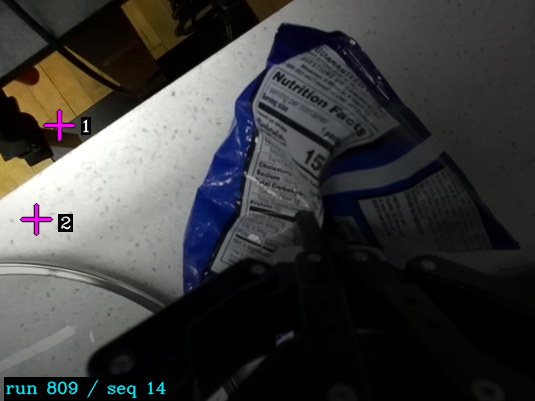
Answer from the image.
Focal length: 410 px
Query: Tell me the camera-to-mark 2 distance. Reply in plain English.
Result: I'd estimate 228 mm.
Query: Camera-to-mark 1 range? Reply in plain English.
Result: Looks like 1040 mm.
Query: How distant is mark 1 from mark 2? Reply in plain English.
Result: The distance is about 935 mm.
